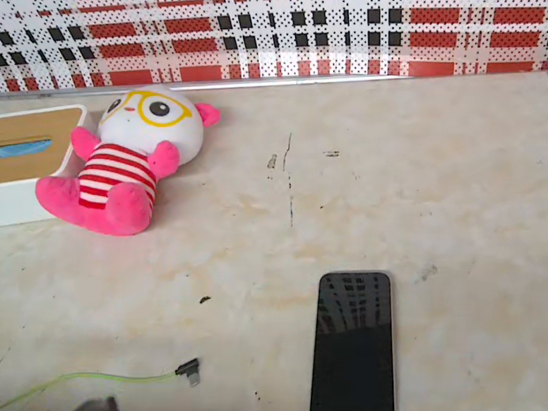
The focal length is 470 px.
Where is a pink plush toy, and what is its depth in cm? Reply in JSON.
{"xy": [150, 129], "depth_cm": 53.3}
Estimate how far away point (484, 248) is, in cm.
49.0
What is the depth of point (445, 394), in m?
0.397
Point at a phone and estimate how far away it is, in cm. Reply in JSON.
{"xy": [353, 409], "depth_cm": 38.8}
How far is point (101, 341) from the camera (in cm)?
45.0
